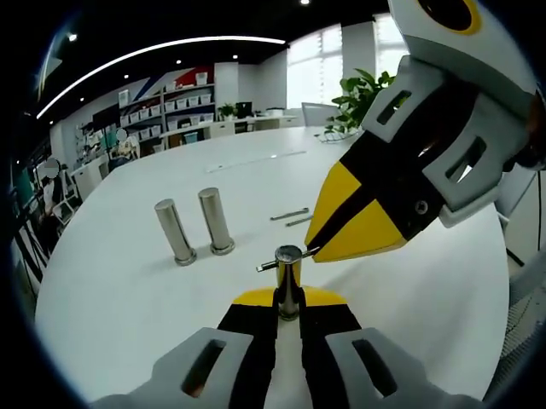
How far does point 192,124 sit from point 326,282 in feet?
16.606

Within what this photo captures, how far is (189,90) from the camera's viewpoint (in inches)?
142.32

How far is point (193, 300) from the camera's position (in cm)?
12.2

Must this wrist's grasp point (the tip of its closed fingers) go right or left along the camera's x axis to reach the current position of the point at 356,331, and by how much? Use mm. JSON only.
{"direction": "right", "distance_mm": 25}

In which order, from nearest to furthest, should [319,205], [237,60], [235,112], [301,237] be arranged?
1. [319,205]
2. [301,237]
3. [235,112]
4. [237,60]

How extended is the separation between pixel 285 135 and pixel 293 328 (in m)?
0.829

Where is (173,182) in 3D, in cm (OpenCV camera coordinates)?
(-24.6, -5.9, 34.5)

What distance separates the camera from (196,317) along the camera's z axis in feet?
0.358

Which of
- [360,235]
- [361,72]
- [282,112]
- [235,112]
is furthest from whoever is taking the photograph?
[282,112]

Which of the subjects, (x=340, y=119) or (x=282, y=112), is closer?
(x=340, y=119)

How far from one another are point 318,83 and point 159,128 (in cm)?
400.3

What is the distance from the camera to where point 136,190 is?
1.073 feet

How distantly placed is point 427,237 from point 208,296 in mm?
256

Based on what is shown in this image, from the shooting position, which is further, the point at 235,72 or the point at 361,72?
the point at 235,72

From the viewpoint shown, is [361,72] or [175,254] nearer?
[175,254]

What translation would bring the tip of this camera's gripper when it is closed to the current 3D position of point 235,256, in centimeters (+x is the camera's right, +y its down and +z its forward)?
(-5.1, -1.2, 5.4)

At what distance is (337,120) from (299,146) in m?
0.255

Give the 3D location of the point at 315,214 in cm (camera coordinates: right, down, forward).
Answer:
(1.7, 0.3, 9.6)

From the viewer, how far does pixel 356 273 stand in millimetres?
147

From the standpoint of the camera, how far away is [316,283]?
14.1 centimetres

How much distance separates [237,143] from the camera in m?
0.686

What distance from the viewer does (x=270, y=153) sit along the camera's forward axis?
50.7 cm

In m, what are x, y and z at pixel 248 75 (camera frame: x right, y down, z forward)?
(-1.069, -3.994, 4.245)

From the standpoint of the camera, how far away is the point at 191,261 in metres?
0.158

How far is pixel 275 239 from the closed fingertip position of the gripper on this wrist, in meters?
0.081

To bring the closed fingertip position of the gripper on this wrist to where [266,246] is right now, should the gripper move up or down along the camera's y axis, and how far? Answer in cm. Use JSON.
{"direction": "up", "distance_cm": 2.0}

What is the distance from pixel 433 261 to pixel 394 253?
5.4cm
